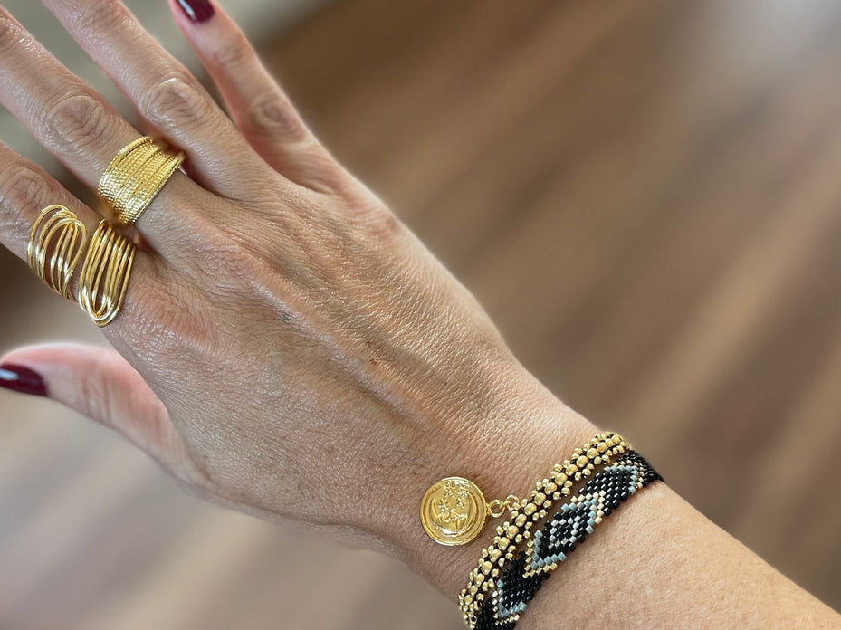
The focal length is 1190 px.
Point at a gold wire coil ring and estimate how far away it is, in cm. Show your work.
Position in the image: (105, 273)
Edge pixels: (98, 324), (112, 226)
Apparent size = √((112 - 98)² + (324 - 226)²) = 99 px
True size ≈ 2.6 cm
Distance from the camera = focal length · true size / apparent size = 1190 · 2.6 / 99 = 31.3 cm
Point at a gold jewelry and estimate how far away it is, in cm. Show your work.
Position in the image: (532, 515)
Edge pixels: (458, 603), (608, 432)
Apparent size = √((608 - 458)² + (603 - 432)²) = 227 px
True size ≈ 5.5 cm
Distance from the camera = focal length · true size / apparent size = 1190 · 5.5 / 227 = 28.8 cm
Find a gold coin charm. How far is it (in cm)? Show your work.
Position in the image: (453, 510)
Edge pixels: (442, 543), (465, 478)
Apparent size = √((465 - 442)² + (543 - 478)²) = 69 px
True size ≈ 1.7 cm
Distance from the camera = focal length · true size / apparent size = 1190 · 1.7 / 69 = 29.3 cm
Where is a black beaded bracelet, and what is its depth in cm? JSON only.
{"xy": [557, 547], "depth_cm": 28.5}
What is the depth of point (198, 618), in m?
0.370
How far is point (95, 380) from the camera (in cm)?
34.8
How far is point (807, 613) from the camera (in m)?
0.271
